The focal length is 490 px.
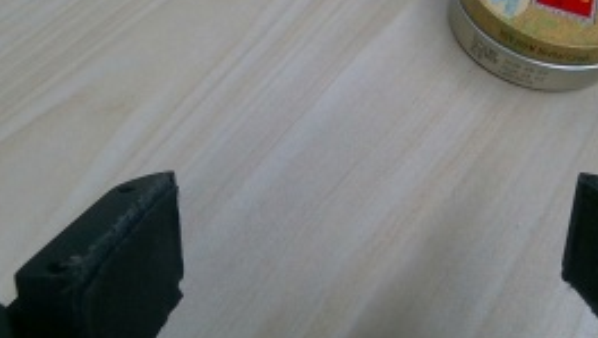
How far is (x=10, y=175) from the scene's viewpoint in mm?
165

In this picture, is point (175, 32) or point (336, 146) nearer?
point (336, 146)

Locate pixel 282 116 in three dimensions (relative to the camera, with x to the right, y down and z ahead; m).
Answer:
(-0.006, -0.018, 0.171)

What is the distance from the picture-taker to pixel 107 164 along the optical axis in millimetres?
165

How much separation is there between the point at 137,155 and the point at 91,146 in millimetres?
16

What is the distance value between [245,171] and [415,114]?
6.2 centimetres

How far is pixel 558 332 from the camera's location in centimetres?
13.6

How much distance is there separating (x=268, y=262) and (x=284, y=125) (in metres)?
0.048

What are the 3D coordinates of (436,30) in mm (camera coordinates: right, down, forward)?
(53, -53, 185)

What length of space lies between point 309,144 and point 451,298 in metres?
0.067

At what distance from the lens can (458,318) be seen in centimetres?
13.9

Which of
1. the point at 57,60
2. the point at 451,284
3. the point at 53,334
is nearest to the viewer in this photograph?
the point at 53,334

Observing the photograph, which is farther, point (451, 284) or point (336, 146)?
point (336, 146)

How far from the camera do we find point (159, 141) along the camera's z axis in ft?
0.552

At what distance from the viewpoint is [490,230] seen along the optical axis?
0.492 ft

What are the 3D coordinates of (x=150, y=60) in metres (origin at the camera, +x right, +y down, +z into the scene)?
(-0.054, -0.040, 0.184)

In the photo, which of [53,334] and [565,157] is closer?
[53,334]

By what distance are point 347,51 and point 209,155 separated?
64 millimetres

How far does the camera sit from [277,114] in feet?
0.562

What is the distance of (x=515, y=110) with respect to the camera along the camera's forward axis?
0.168m

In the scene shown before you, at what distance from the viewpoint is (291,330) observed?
14.0cm

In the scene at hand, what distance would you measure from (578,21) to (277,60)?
10.3 centimetres

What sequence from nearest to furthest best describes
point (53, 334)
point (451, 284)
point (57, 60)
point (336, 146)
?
point (53, 334) < point (451, 284) < point (336, 146) < point (57, 60)
